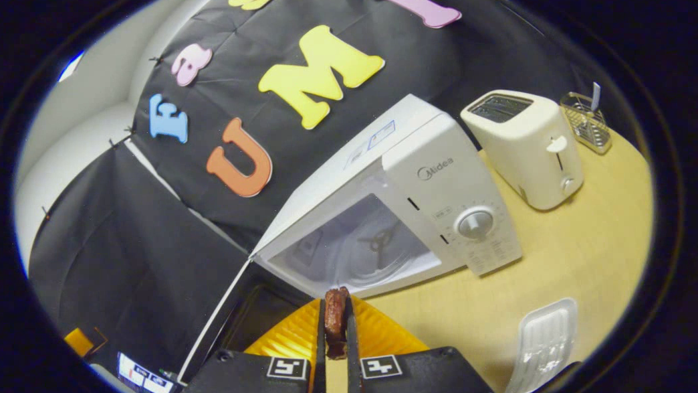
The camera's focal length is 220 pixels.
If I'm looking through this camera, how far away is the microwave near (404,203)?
8.8 inches
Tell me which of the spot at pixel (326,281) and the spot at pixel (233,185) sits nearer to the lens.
The spot at pixel (326,281)
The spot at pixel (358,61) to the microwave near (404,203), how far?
22.3 inches
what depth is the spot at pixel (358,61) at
20.9 inches
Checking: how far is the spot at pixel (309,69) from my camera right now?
22.7 inches
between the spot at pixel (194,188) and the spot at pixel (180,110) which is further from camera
The spot at pixel (194,188)
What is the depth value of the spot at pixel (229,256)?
36.4 inches
